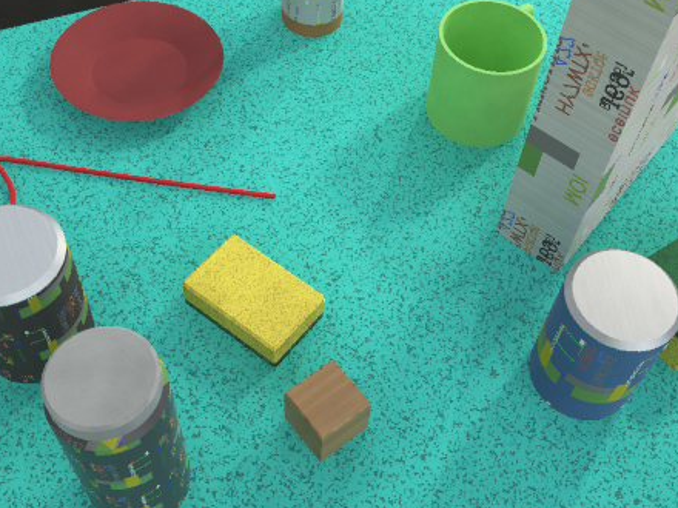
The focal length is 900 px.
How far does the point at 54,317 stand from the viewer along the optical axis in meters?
0.568

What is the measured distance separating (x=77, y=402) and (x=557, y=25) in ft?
1.946

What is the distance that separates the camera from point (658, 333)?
21.11 inches

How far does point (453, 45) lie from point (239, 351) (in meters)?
0.322

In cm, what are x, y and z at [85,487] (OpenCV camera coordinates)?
(-14.3, 13.2, 52.2)

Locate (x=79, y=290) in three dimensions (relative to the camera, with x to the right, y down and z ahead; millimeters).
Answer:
(-167, 23, 591)

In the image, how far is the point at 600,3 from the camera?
501 mm

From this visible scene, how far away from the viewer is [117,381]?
1.501 ft

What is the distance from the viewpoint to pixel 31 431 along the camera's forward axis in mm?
602

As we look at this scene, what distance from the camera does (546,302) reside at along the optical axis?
2.211 ft

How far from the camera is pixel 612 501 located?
592 mm

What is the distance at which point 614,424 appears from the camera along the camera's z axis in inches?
24.48

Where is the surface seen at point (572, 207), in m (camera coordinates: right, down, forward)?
(0.164, -0.033, 0.628)

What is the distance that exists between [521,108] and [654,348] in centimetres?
26.7

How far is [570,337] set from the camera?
1.825ft

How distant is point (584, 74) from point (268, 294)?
0.849 feet
